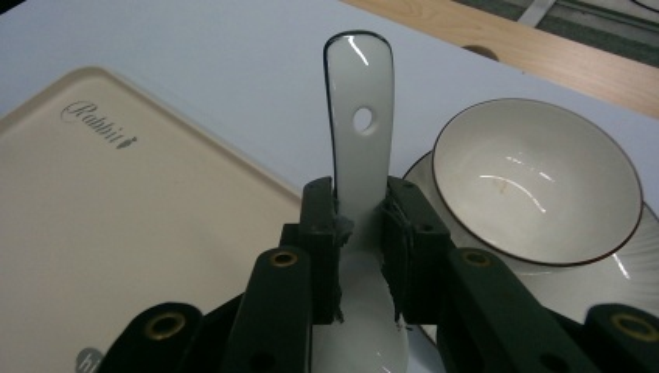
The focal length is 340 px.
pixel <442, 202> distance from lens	7.5 in
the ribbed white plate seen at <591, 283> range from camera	9.0 in
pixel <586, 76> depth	13.7 in
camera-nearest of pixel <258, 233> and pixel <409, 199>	pixel <409, 199>
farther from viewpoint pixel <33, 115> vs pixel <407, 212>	pixel <33, 115>
